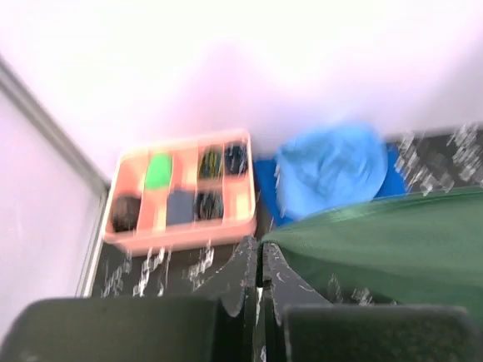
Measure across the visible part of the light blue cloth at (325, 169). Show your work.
True span ≈ 23.4 cm
Opposite edges: (278, 182), (386, 154)
Apparent span = √((386 - 278)² + (182 - 154)²) = 112 px
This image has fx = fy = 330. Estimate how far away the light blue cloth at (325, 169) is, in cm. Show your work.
Distance from the camera = focal length · true span / apparent span = 330 · 23.4 / 112 = 68.9 cm
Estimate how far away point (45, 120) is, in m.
0.643
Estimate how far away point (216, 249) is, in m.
0.675
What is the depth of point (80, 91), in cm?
61.8
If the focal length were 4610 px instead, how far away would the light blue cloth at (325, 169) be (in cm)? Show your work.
Distance from the camera = focal length · true span / apparent span = 4610 · 23.4 / 112 = 963.2 cm
